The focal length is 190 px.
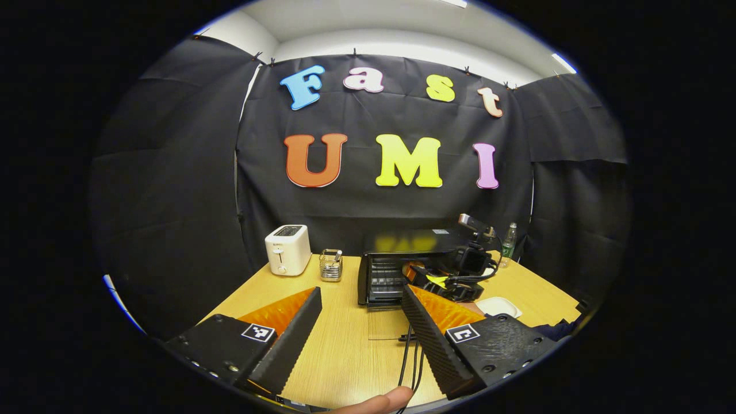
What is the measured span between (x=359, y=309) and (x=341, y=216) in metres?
0.49

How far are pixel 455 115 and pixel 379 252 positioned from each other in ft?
2.92

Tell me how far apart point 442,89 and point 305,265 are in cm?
117.1

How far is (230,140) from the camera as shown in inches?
24.26

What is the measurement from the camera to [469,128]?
76.1 centimetres

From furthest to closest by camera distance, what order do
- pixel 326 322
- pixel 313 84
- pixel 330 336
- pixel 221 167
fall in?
pixel 313 84 → pixel 221 167 → pixel 326 322 → pixel 330 336

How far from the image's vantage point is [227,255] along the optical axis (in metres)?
0.66

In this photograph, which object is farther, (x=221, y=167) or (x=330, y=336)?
(x=221, y=167)

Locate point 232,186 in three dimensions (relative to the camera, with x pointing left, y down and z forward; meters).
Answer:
(0.618, -0.132, 0.687)

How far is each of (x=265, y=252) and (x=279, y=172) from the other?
0.47m

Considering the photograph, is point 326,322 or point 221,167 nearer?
point 326,322

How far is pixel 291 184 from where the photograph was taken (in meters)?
0.79

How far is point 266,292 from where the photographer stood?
419 millimetres

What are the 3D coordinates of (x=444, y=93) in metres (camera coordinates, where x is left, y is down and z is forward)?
(-0.432, -0.733, 0.735)

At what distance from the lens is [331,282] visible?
0.53 metres

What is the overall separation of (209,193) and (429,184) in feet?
3.21

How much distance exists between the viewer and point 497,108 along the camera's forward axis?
73.3cm

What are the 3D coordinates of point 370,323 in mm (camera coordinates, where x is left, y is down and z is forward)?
(-13, 294, 352)

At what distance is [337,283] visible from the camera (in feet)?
1.73

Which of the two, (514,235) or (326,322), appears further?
(514,235)

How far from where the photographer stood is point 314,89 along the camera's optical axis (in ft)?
2.36

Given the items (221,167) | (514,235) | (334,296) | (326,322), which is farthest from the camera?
(221,167)

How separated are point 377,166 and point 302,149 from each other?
1.182 feet
